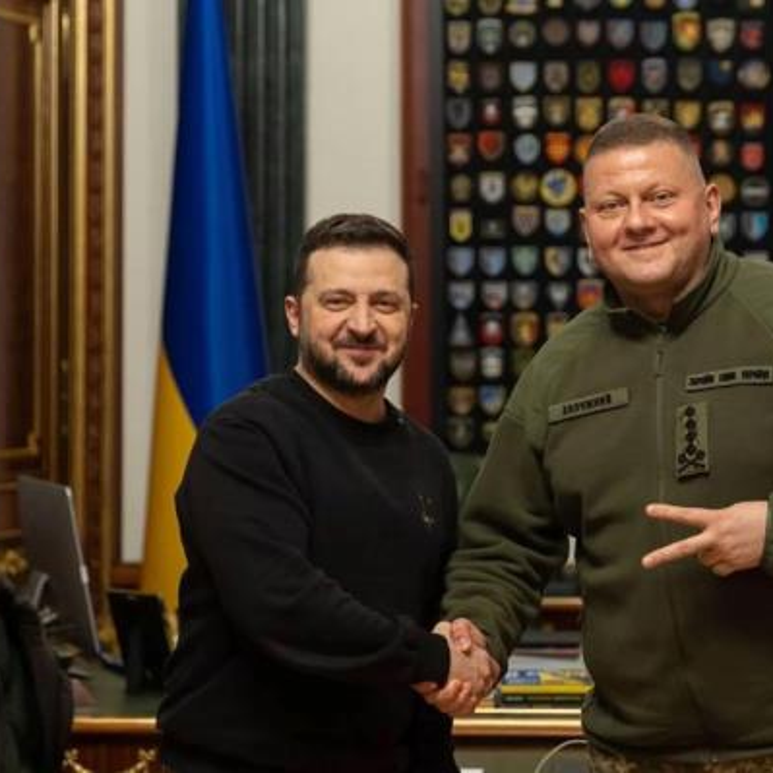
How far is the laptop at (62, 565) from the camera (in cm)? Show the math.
Opposite edges: (47, 480), (83, 652)
Real size ≈ 37.5 cm
Size in the image = √((83 - 47)² + (652 - 480)²) = 176 px
Focal length ≈ 1980 px
Distance = focal length · real size / size in the image = 1980 · 37.5 / 176 = 421.9 cm
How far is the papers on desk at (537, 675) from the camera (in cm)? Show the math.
Opposite edges: (498, 687), (590, 684)
Real size ≈ 17.3 cm
Size in the image = √((590 - 498)² + (687 - 684)²) = 92 px
Distance = focal length · real size / size in the image = 1980 · 17.3 / 92 = 372.3 cm
